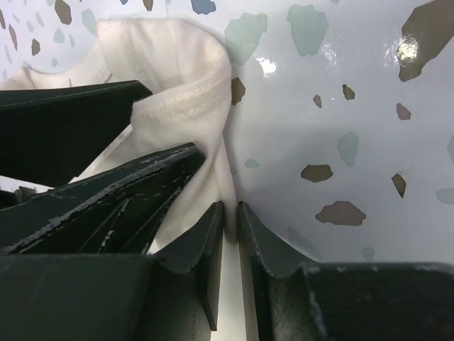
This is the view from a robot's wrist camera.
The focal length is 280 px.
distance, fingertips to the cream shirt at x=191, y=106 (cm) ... 5.8
